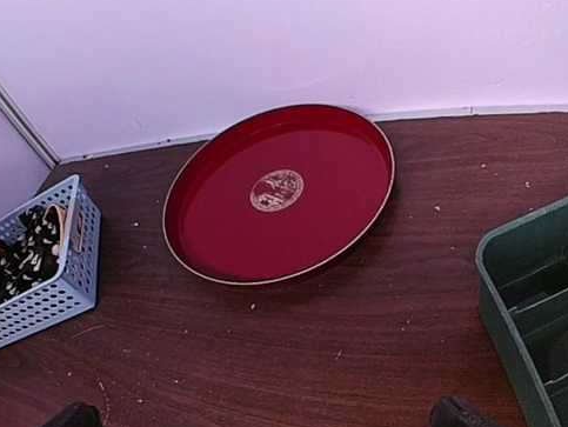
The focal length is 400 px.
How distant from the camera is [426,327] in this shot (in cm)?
33.7

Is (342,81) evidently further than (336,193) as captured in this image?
Yes

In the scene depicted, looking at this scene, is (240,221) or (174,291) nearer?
(174,291)

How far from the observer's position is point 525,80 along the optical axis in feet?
1.517

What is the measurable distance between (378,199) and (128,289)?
32.6 cm

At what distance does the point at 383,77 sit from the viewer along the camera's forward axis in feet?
1.720

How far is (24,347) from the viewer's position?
466 millimetres

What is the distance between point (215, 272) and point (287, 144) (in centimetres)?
21.7

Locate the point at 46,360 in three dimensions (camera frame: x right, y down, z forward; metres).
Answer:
(-0.312, 0.196, 0.440)

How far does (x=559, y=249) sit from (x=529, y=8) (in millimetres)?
299

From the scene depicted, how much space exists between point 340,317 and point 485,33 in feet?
1.284

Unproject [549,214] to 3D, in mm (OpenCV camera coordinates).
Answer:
(218, 1, 278)

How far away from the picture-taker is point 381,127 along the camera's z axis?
0.530 meters

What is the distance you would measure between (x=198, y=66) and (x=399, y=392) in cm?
52.0

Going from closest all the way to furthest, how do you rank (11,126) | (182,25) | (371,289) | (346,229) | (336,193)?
1. (371,289)
2. (346,229)
3. (336,193)
4. (182,25)
5. (11,126)

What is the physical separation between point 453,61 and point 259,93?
0.290 metres

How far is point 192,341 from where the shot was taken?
1.322 feet

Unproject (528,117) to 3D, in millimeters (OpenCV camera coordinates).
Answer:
(330, -128, 460)

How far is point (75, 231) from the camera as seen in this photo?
48.8cm

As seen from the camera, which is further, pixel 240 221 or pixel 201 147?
pixel 201 147

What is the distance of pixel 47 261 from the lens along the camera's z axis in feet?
1.591

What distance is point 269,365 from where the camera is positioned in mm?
361

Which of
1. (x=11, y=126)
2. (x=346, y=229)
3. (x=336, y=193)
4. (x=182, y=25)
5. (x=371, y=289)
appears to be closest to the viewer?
(x=371, y=289)
